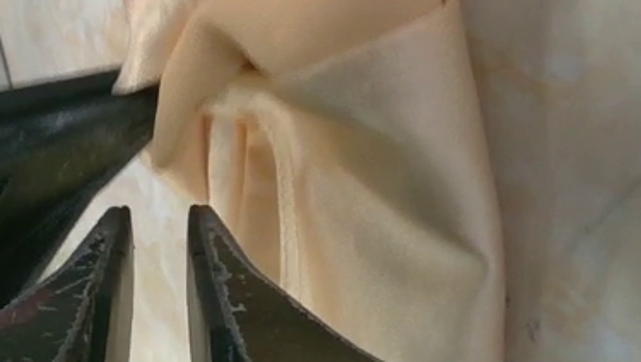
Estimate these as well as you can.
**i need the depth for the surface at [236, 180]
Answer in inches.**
7.0

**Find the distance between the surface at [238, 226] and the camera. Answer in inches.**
7.2

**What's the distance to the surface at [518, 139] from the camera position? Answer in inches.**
5.2

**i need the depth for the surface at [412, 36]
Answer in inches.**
4.7

